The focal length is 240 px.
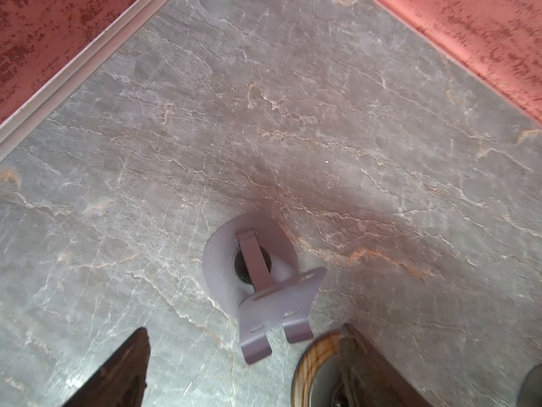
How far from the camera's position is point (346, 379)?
0.305 feet

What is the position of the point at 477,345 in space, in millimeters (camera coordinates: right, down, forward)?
(197, 128, 260)

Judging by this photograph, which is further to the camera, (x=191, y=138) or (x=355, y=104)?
(x=355, y=104)

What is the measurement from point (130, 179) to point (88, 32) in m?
0.20

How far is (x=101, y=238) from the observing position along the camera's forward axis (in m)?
0.19

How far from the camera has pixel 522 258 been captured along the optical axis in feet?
0.97

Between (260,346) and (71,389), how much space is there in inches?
5.74

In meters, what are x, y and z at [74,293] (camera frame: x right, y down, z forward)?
(-0.158, 0.068, 0.179)

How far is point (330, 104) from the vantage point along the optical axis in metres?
0.28

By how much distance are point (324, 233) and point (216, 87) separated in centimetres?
17.6

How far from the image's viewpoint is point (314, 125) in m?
0.27

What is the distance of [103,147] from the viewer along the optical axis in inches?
8.12

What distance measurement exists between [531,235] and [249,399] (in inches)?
13.50

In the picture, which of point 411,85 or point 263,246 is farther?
point 411,85

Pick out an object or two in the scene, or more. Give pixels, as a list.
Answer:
- small empty purple stand (260, 281)

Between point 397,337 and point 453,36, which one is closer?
point 397,337

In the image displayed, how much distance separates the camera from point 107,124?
21.1 centimetres

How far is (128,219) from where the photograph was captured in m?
0.20
